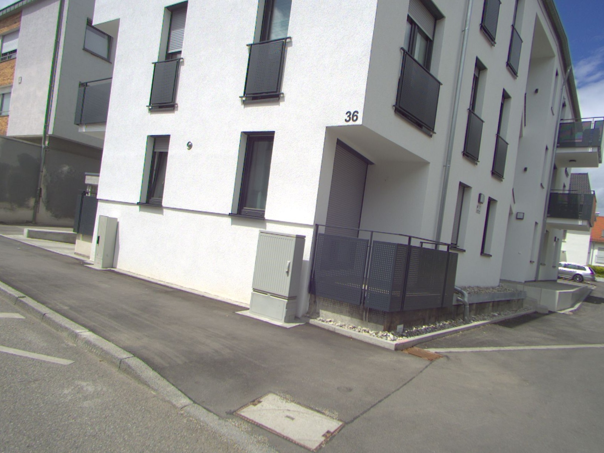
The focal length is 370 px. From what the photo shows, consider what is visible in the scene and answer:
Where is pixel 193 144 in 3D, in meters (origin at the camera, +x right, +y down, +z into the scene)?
(-2.30, -1.67, 7.89)

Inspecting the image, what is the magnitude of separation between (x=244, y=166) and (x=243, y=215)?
0.93 m

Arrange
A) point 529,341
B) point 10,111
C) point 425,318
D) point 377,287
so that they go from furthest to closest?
point 10,111
point 529,341
point 425,318
point 377,287

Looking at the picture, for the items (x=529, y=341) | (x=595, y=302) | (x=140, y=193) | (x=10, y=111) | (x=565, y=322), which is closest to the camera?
(x=529, y=341)

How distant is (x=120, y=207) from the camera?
9.14 metres

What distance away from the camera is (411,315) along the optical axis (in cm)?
628

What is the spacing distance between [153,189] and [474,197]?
7.99 m

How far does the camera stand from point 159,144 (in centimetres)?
883

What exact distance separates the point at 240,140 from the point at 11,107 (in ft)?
57.1

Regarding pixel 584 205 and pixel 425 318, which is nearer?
pixel 425 318

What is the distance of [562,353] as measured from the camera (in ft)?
21.4

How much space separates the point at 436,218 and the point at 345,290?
3404 mm

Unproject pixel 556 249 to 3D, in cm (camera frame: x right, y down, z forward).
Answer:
(1455, 127, 2148)

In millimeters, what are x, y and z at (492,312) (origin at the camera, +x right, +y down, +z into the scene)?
(4723, 2065, 9268)

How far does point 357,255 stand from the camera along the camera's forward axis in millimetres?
5914

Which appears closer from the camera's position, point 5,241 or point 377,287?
point 377,287

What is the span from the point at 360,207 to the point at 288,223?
2497 mm

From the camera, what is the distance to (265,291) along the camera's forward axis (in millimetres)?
6112

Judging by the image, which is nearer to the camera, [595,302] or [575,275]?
[595,302]

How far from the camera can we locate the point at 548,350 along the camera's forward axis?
6.59 meters

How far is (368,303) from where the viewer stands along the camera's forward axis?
19.1 ft

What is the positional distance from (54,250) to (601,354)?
1340 centimetres

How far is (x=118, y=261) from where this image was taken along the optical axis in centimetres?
903
